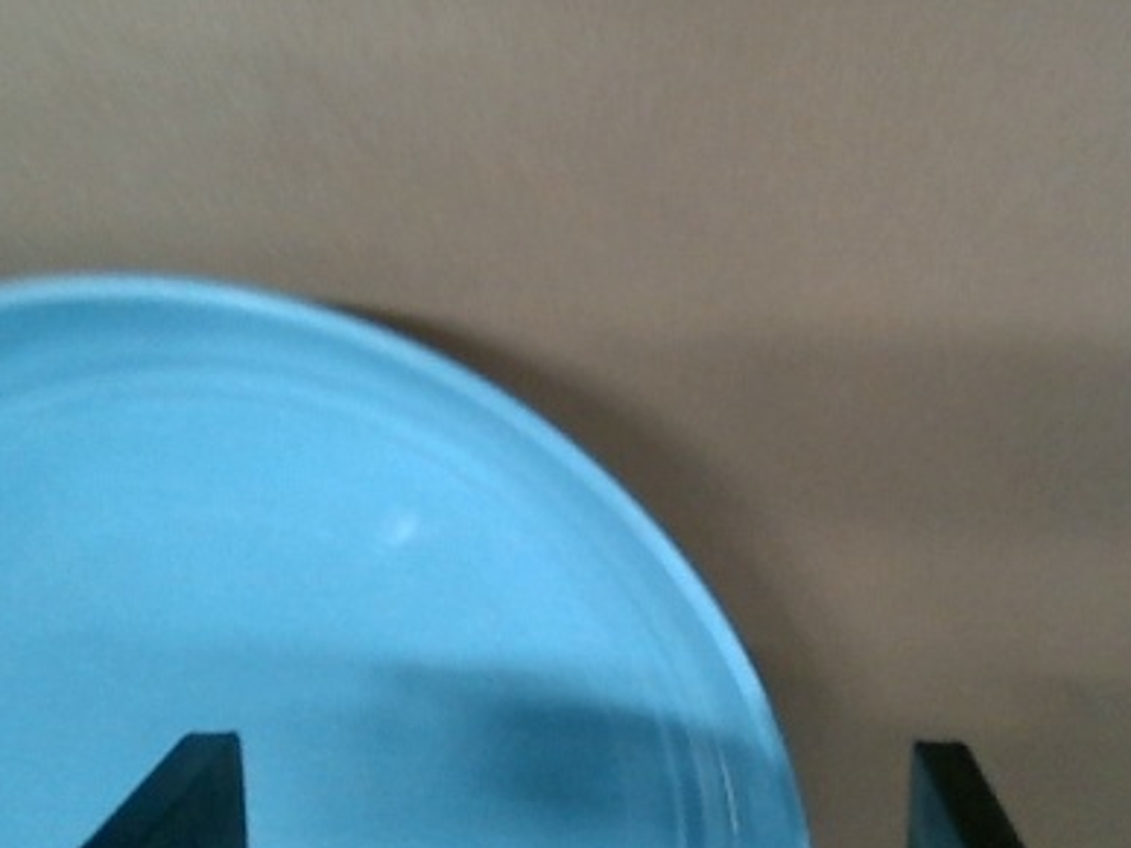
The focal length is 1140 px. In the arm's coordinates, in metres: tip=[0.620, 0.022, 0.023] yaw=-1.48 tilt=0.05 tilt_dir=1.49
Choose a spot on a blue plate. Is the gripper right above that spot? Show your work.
Blue plate: pixel (48, 527)
Spot straight below the gripper: (600, 708)
Gap right in the image ≈ -0.091 m
Gap up in the image ≈ 0.030 m
Image right, in the arm's axes = (cos(yaw), sin(yaw)) = (cos(-1.48), sin(-1.48)) = (0.091, -0.996)
Image up, in the arm's axes = (-sin(yaw), cos(yaw)) = (0.996, 0.091)
Move = gap right × image right + gap up × image up = -0.091 × (0.091, -0.996) + 0.030 × (0.996, 0.091) = (0.022, 0.093) m
Goal = tip + move = (0.620, 0.022) + (0.022, 0.093) = (0.642, 0.115) m
Distance to move = √(0.022² + 0.093²) = 0.096 m
Lined up (within 0.02 m)? 0.096 ≥ 0.02, so no
